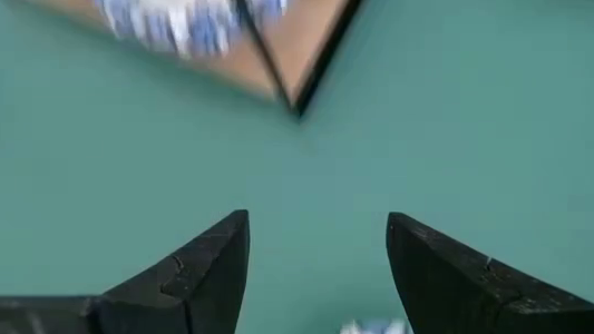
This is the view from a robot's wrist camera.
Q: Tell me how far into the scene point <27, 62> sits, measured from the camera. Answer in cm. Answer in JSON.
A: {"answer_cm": 41.3}
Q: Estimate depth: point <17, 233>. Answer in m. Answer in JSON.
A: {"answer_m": 0.360}
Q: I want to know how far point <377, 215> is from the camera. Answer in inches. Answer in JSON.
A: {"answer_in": 11.7}
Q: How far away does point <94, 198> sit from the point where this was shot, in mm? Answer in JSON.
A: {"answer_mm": 355}
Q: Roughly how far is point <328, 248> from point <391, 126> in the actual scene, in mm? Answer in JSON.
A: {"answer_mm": 119}
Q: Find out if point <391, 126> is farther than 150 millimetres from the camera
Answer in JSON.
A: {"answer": true}
